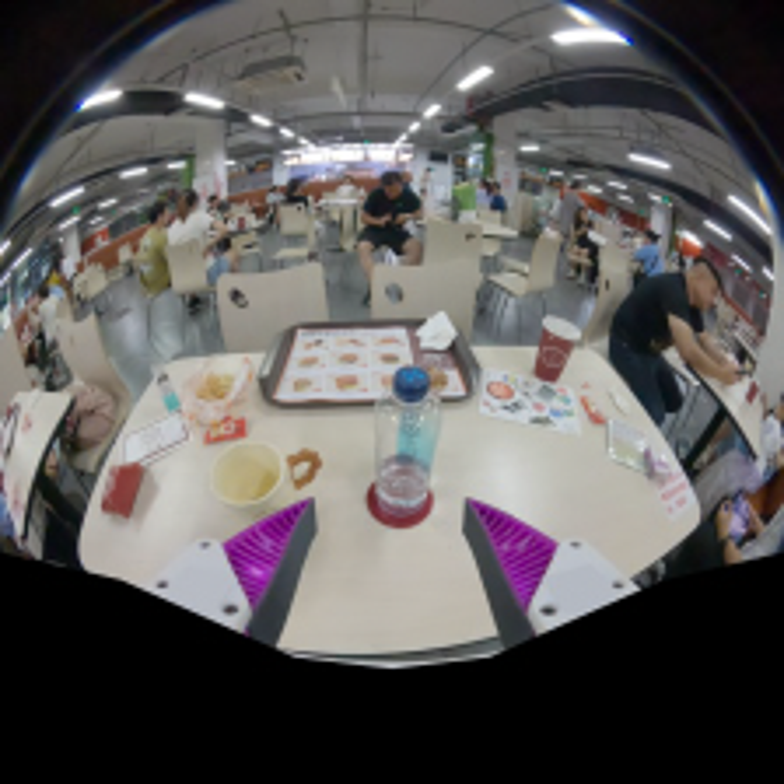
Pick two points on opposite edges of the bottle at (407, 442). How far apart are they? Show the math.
Physical size ≈ 5.3 cm
Edges: (379, 442), (435, 442)
Size in the image = 435 - 379 = 56 px
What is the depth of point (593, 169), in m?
4.712
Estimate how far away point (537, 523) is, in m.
0.367
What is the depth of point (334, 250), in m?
3.802
